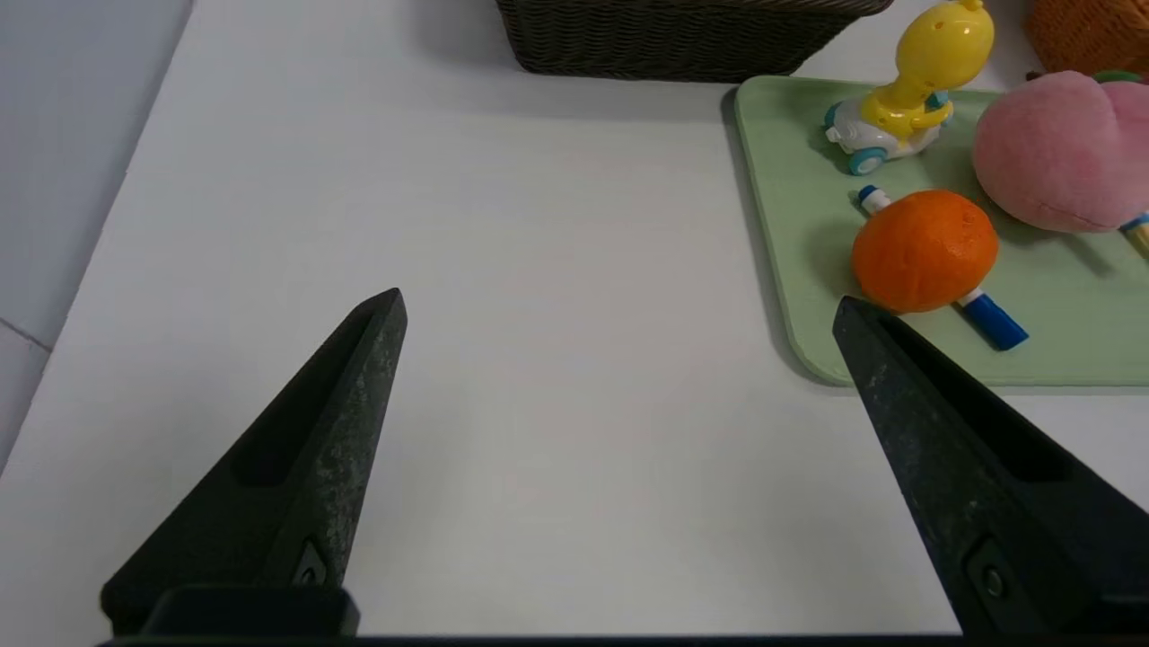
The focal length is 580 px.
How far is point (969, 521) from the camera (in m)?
0.081
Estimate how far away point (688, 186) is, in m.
0.414
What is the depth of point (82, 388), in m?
0.308
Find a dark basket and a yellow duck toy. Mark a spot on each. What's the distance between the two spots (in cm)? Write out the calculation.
Dark basket: at (728, 41), depth: about 41.9 cm
Yellow duck toy: at (883, 124), depth: about 40.7 cm
Gap in the image plane: about 12.5 cm
Depth gap = 41.9 - 40.7 = 1.2 cm
Straight-line distance = sqrt(gap in the image plane^2 + depth gap^2) = sqrt(12.5^2 + 1.2^2) = 12.6 cm
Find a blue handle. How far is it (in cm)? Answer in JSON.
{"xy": [987, 315], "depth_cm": 36.9}
